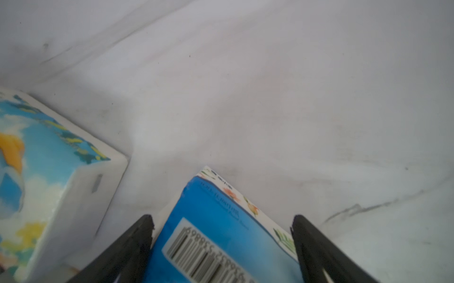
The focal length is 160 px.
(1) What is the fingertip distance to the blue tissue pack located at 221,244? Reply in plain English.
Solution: That's about 1.6 cm.
